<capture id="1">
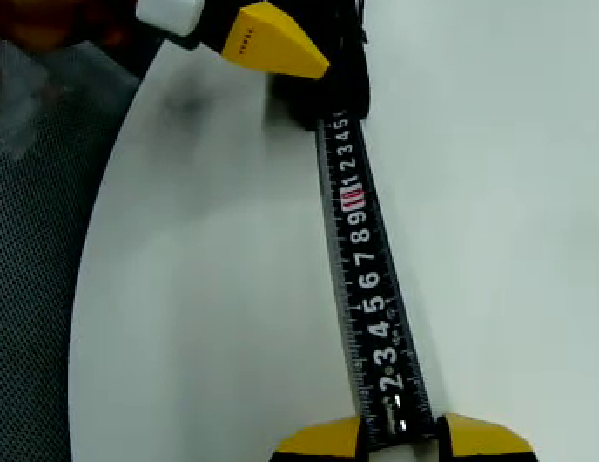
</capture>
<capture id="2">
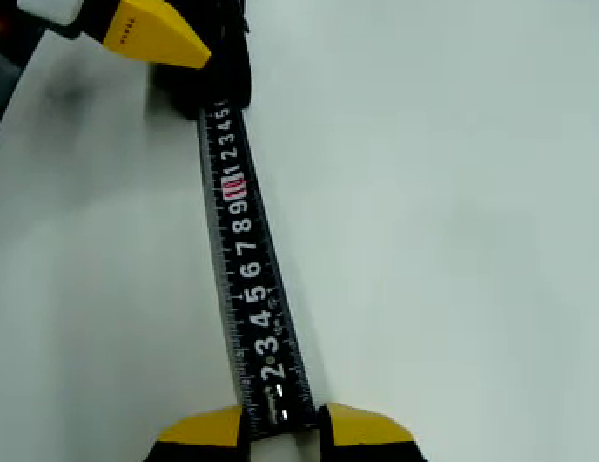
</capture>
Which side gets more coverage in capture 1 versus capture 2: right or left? Left.
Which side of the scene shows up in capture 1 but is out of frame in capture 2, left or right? Left.
